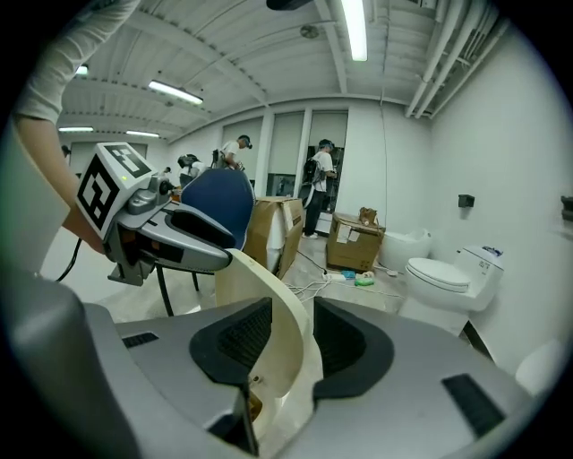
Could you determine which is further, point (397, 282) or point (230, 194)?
point (397, 282)

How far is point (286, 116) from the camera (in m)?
2.619

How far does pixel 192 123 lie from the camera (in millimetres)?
3302

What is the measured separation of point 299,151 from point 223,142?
2576 mm

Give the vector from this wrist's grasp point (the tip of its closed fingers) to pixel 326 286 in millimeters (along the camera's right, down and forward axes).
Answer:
(330, 439, 1045)

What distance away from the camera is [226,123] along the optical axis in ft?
10.061

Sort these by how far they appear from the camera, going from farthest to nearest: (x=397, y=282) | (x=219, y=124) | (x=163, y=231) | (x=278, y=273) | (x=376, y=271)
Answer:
(x=219, y=124) > (x=376, y=271) > (x=397, y=282) > (x=278, y=273) > (x=163, y=231)

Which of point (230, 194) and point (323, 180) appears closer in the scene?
point (230, 194)

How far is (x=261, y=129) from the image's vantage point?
2780mm

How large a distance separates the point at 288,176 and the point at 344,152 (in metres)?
1.266

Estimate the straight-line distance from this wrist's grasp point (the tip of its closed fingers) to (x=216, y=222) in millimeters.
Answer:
160

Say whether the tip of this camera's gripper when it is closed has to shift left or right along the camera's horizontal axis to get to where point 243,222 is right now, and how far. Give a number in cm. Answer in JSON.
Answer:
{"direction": "left", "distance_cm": 28.9}

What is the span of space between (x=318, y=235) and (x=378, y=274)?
56.45 inches

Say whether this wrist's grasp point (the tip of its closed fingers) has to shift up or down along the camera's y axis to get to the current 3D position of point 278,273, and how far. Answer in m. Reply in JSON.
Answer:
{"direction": "down", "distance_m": 0.280}

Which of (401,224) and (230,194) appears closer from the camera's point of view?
(230,194)

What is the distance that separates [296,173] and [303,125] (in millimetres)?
1134

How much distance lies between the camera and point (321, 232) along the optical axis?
2707 millimetres

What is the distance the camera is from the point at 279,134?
2.786m

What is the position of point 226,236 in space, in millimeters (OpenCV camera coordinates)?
(-98, 7, 195)

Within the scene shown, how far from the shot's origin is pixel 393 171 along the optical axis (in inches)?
75.94

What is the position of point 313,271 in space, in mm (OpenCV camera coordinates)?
(245, 413, 1378)

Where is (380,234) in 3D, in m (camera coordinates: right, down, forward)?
(0.900, 0.027, 1.205)

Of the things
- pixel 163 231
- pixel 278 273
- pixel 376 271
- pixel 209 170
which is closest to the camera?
pixel 163 231

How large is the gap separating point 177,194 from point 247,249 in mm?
4837

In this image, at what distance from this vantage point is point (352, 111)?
6.522ft

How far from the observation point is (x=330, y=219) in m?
2.605

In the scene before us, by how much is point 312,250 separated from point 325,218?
3.234 feet
